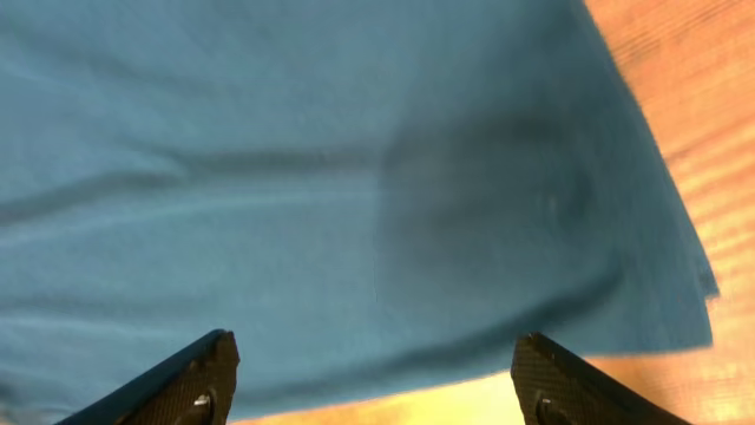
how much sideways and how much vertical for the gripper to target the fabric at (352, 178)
Left 1.2 centimeters, then up 0.6 centimeters
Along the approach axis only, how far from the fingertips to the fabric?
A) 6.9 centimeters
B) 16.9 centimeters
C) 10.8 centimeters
C
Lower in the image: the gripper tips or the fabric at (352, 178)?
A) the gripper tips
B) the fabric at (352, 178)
A
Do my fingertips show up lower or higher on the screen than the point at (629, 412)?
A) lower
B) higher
B
